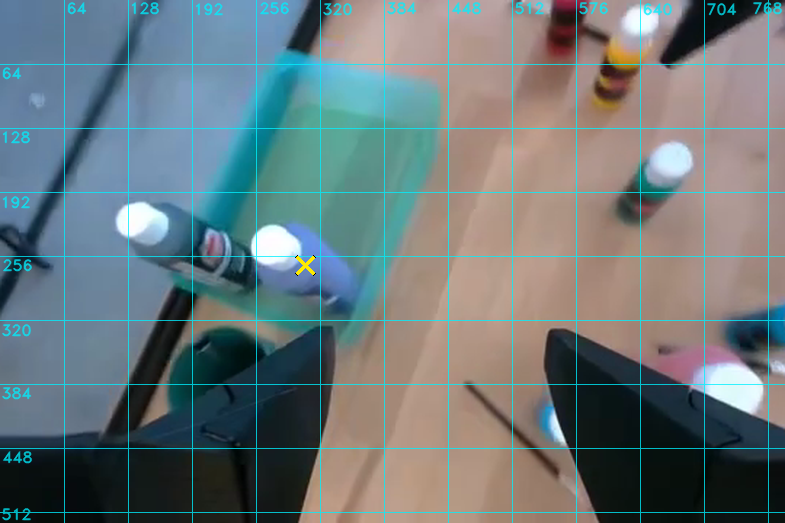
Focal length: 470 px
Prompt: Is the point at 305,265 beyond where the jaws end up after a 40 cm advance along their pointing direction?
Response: No.

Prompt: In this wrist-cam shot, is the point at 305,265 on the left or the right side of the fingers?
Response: Left.

